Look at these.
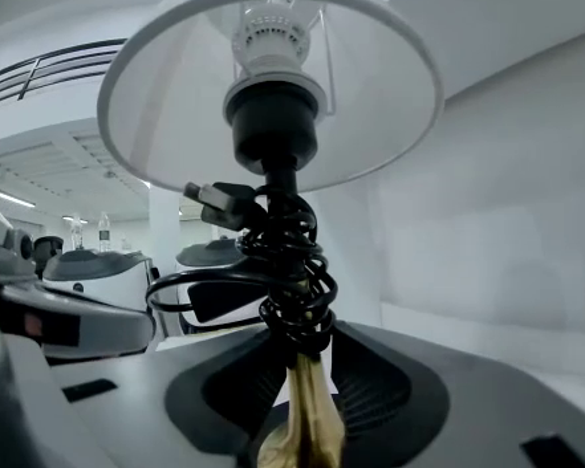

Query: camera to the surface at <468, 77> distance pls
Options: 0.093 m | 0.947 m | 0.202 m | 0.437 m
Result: 0.202 m
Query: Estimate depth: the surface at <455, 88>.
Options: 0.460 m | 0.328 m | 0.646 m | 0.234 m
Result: 0.234 m
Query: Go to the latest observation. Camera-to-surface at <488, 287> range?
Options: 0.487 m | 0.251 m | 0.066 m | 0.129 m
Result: 0.251 m
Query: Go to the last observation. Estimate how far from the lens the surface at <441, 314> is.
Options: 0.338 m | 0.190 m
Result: 0.338 m
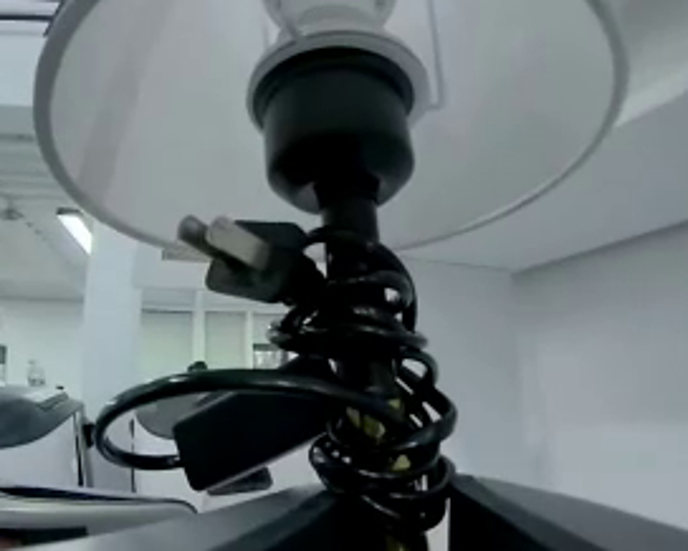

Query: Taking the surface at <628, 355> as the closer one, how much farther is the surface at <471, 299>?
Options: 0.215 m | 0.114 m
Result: 0.114 m
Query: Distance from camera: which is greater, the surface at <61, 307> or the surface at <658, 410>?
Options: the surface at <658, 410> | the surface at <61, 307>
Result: the surface at <61, 307>
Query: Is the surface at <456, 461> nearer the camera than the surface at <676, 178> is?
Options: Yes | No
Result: No
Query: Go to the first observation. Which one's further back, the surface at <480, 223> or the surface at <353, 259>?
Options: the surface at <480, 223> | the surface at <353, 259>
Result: the surface at <353, 259>
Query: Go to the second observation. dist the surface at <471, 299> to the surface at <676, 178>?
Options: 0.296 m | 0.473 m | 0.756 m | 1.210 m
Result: 0.296 m
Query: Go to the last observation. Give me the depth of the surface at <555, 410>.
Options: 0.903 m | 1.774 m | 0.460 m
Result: 0.460 m
